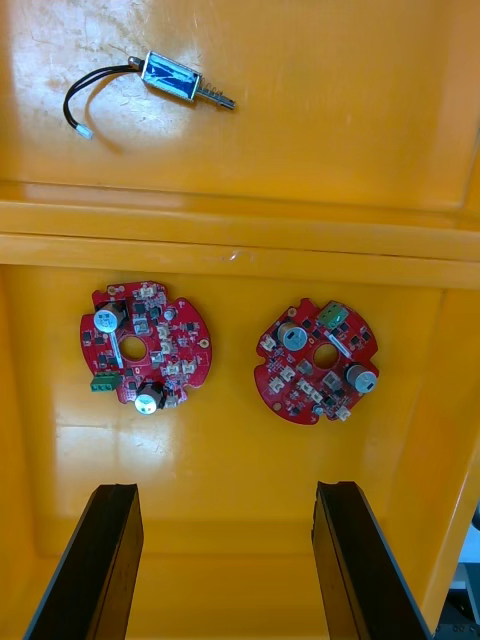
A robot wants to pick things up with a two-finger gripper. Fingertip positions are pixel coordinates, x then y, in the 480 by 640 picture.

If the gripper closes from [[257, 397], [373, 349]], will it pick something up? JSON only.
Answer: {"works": true}

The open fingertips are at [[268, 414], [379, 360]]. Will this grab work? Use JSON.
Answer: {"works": true}

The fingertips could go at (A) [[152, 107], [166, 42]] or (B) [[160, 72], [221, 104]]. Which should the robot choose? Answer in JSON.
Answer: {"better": "A", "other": "too_narrow"}

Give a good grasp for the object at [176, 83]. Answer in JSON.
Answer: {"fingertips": [[181, 122], [202, 53]]}

